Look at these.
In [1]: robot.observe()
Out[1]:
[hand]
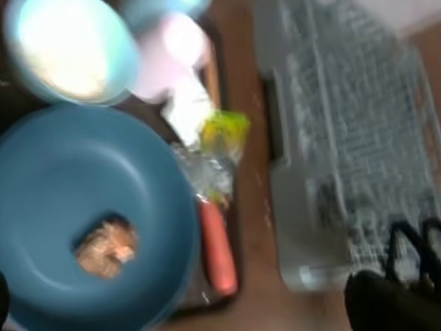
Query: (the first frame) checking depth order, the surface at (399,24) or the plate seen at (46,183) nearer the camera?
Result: The plate seen at (46,183).
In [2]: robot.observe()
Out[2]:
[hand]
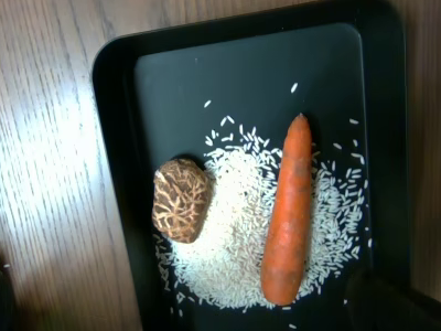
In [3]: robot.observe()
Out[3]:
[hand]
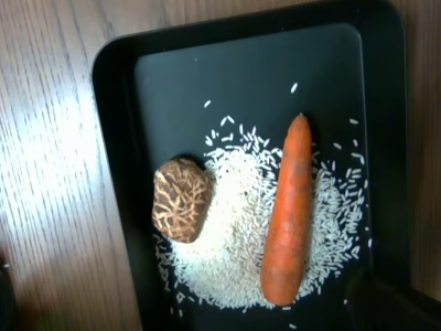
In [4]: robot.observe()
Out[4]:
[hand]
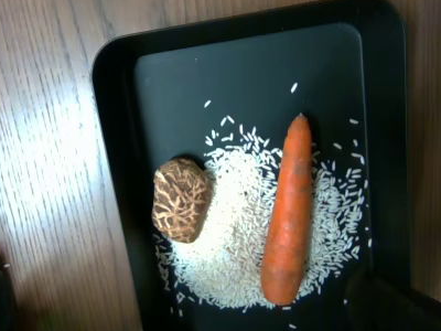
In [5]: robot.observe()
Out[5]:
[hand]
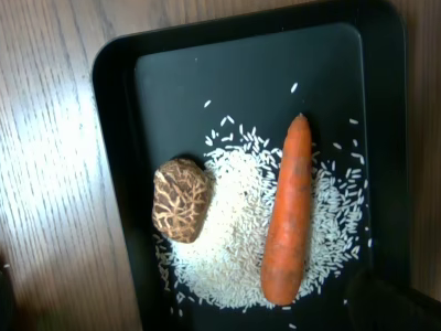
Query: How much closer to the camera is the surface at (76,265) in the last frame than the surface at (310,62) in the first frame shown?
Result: 23.1 cm.
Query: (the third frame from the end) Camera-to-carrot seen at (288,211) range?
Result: 25.6 cm.
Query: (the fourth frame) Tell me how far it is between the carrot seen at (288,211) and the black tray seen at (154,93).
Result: 12.6 cm.
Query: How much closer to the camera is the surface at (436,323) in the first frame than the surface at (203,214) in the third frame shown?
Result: 19.4 cm.
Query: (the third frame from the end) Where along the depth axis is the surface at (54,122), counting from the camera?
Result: 26.8 cm.
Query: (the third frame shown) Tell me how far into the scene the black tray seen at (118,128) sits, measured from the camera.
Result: 25.0 cm.
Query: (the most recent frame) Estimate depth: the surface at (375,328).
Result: 8.8 cm.
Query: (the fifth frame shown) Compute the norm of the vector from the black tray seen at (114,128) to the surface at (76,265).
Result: 13.6 cm.
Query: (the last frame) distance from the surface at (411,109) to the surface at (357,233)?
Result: 9.5 cm.
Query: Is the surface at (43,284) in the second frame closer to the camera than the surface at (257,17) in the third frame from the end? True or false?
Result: False.
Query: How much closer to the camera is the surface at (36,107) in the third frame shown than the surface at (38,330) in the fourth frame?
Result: 5.3 cm.
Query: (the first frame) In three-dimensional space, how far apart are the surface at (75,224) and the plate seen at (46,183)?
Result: 4.6 cm.
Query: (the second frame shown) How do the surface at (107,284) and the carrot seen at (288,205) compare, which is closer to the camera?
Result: The carrot seen at (288,205).
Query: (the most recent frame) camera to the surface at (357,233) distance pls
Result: 27.9 cm.
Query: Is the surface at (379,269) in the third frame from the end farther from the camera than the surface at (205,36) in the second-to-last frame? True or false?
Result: True.
